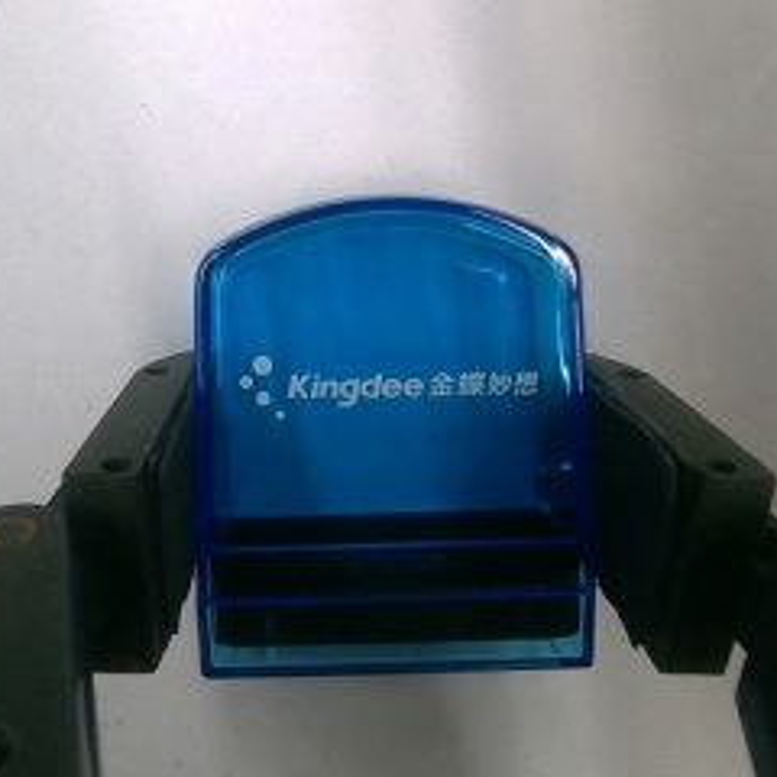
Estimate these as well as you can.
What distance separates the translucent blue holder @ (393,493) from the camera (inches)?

3.2 inches.

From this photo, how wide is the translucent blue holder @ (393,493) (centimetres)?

4.5 centimetres.

